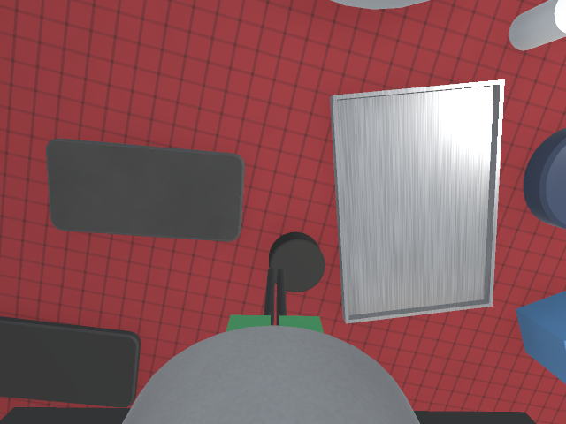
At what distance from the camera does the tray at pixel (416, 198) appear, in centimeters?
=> 27.4
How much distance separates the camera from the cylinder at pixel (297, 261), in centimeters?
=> 25.7
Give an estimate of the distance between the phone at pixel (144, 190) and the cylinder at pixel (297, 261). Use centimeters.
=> 13.5
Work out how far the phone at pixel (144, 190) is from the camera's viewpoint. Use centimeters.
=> 25.4
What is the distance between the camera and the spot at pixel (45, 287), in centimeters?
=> 27.4
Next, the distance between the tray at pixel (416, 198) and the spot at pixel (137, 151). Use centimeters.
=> 23.3
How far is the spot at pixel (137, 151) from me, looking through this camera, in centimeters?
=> 24.7
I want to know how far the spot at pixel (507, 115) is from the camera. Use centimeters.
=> 26.6
